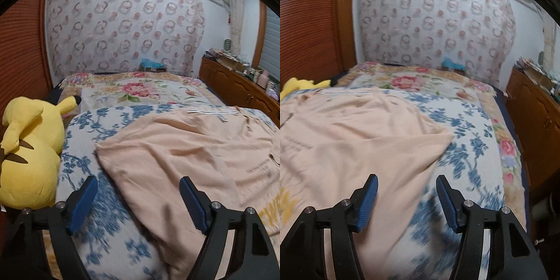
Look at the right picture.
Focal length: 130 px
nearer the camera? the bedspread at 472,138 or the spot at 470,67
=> The bedspread at 472,138
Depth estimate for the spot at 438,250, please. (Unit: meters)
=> 0.096 m
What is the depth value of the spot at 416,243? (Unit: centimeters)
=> 9.9 cm
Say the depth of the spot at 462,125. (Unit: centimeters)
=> 21.7 cm
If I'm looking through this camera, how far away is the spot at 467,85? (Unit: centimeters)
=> 102.9 cm
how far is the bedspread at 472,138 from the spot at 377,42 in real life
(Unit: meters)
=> 2.157 m
